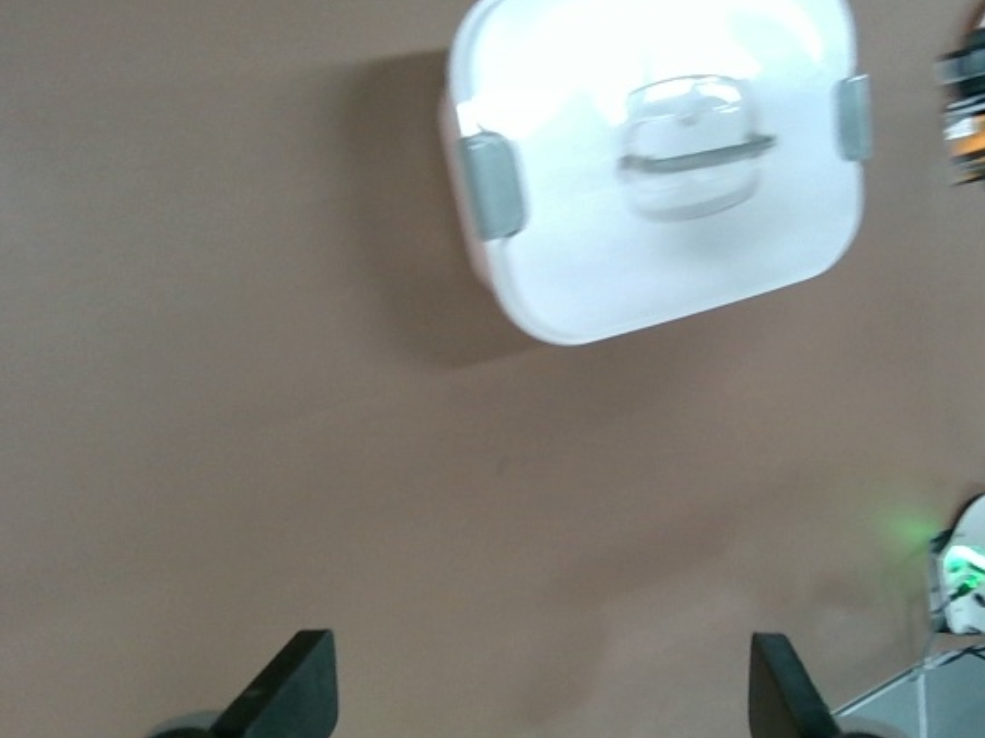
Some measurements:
1. In the eye-in-hand camera, how far vertically is the box at x=545, y=73 from the gripper's approach line (cm)? Digits only. Use signs: + is down.
-25.3
2. Estimate how much forward motion is left before the fingertips draw level with the box at x=545, y=73. (Unit: cm) Digits only.
31.6
